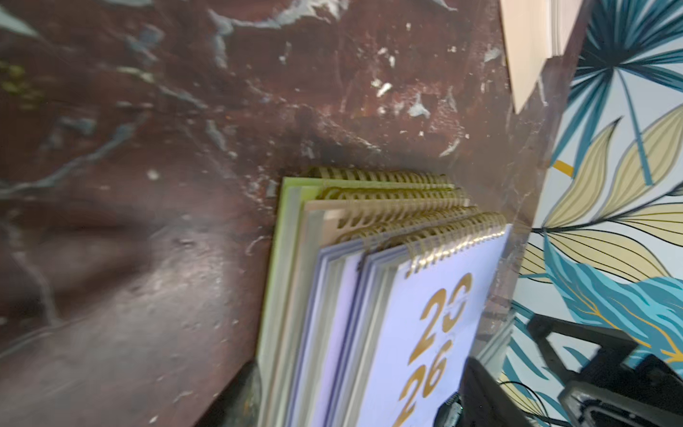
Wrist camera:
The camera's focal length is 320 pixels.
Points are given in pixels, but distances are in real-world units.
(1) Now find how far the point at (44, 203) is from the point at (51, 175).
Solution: The distance is about 0.3 inches.
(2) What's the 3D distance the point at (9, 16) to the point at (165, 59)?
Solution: It comes to 1.3 inches.
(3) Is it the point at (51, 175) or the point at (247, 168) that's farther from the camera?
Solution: It's the point at (247, 168).
